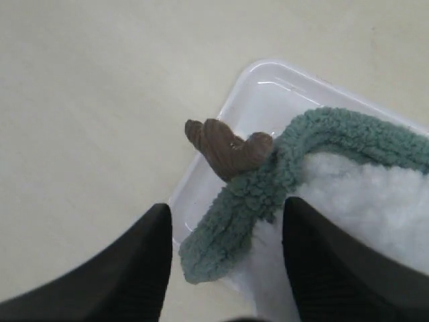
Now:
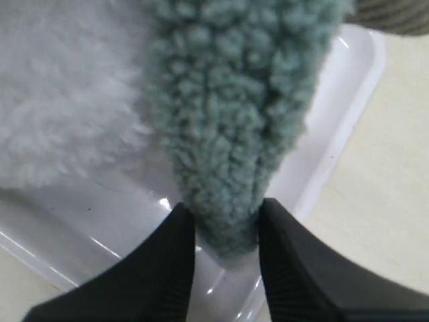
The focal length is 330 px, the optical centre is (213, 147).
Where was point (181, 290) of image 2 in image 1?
on the gripper
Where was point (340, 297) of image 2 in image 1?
on the gripper
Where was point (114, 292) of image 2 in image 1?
on the gripper
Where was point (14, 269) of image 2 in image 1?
out of view
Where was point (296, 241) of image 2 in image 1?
on the gripper
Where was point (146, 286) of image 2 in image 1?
on the gripper
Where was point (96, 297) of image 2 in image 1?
on the gripper
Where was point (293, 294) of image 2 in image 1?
on the gripper
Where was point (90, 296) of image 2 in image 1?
on the gripper
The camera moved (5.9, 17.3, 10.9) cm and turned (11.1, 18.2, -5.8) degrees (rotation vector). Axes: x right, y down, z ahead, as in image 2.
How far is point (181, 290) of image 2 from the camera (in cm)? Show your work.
Same point in image 1: it moves with the camera, so can't triangulate
Depth ≈ 8.9 cm
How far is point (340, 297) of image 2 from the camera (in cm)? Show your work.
Same point in image 1: it moves with the camera, so can't triangulate
Depth ≈ 5.7 cm
